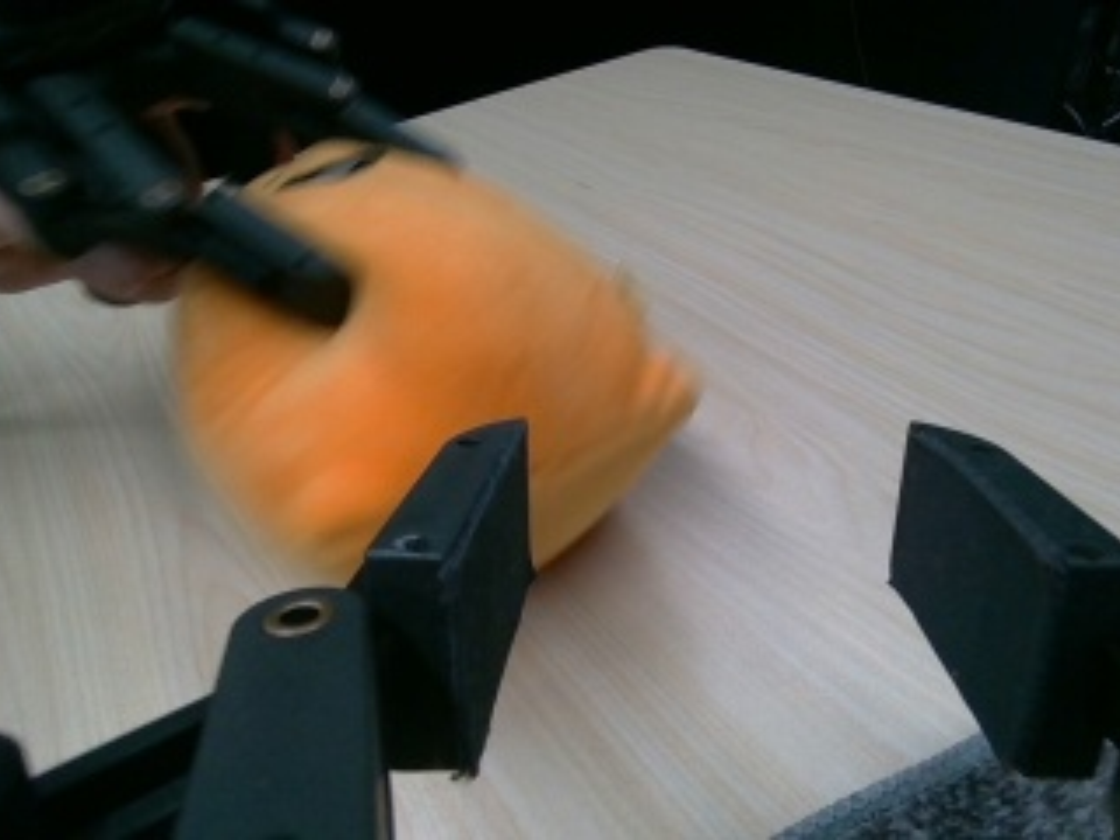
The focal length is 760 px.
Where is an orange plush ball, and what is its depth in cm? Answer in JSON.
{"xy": [495, 330], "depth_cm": 17.6}
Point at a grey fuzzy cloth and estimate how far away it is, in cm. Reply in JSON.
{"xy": [957, 796], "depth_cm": 15.6}
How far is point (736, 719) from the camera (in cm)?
19.8
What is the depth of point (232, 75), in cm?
21.7
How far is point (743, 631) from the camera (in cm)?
21.8
